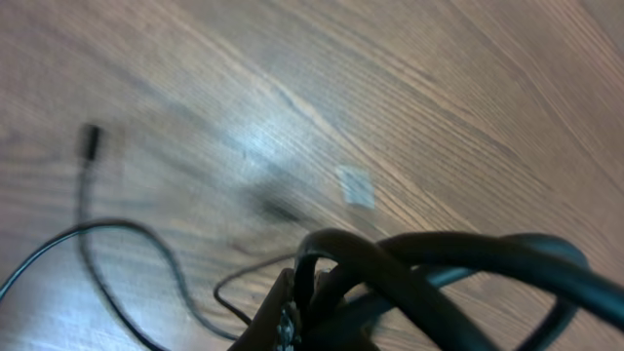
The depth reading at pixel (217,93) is 30 cm.
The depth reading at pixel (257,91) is 31 cm.
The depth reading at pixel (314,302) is 7 cm.
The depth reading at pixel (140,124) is 28 cm.
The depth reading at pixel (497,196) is 43 cm.
